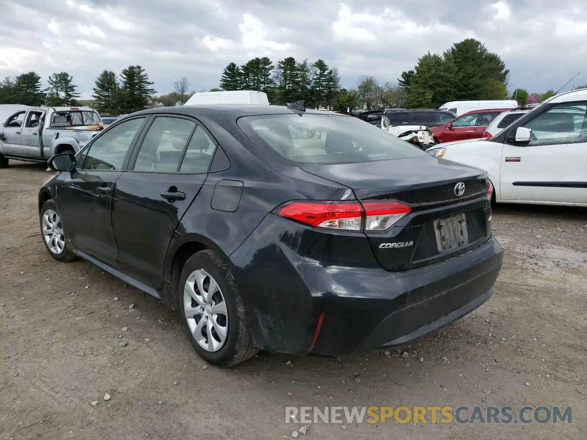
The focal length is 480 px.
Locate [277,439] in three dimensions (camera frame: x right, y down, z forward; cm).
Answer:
(-8, 108, 235)

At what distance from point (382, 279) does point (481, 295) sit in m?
0.95

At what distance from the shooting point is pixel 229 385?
2793 mm

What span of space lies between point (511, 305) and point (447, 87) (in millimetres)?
66836

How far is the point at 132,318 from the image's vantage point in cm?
369

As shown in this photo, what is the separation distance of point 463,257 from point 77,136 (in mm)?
11637

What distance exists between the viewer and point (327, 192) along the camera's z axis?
7.73 ft

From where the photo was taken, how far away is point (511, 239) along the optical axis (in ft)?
19.1

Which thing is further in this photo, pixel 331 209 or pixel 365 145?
pixel 365 145

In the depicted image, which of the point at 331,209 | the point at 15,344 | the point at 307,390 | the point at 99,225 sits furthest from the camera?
the point at 99,225

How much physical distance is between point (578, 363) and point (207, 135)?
9.03 feet

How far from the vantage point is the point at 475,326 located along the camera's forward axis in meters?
3.52

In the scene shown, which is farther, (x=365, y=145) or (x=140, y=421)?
(x=365, y=145)

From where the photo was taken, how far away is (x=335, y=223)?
2.32m

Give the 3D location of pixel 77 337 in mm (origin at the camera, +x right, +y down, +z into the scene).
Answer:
(-1525, 832, 3365)

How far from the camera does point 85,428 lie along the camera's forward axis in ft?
7.95

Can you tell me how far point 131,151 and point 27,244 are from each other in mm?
2947

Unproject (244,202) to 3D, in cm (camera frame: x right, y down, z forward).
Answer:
(-27, -10, 262)

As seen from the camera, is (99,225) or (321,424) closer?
(321,424)

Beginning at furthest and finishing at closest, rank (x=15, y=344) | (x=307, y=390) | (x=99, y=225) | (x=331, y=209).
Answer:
(x=99, y=225) → (x=15, y=344) → (x=307, y=390) → (x=331, y=209)

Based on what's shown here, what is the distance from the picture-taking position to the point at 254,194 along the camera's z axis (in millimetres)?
2598

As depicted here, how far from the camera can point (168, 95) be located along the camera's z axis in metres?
66.9

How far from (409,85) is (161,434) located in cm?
8339
